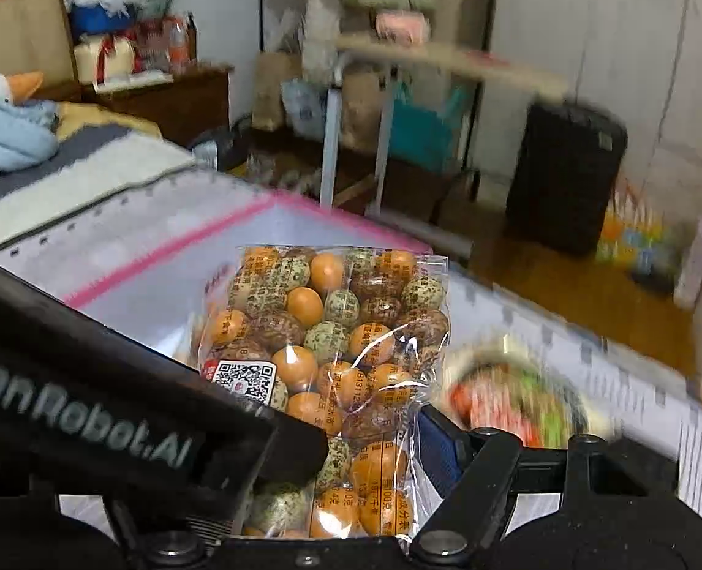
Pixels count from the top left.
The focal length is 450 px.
[request] What's the range from the camera to the spot at (554, 565)?
[reply] 0.05 m.
[request] What depth would a depth sensor at the camera report for the spot at (110, 95)?
1: 2.06 m
2: 4.10 m
3: 1.03 m
[reply] 3
[request] Estimate the camera's range to the spot at (611, 214).
1: 0.20 m
2: 0.76 m
3: 1.47 m
4: 0.39 m
[reply] 3
[request] Guess how far the spot at (647, 41) is from the lens.
1: 0.66 m
2: 0.21 m
3: 1.18 m
4: 0.37 m
[reply] 3
[request] Camera distance of the spot at (612, 286)?
1: 0.88 m
2: 0.55 m
3: 1.43 m
[reply] 3
[request] The spot at (440, 187) — depth?
1: 0.87 m
2: 1.56 m
[reply] 2
[request] Depth estimate for the spot at (565, 300), please.
1: 2.17 m
2: 1.34 m
3: 0.51 m
4: 0.83 m
[reply] 2
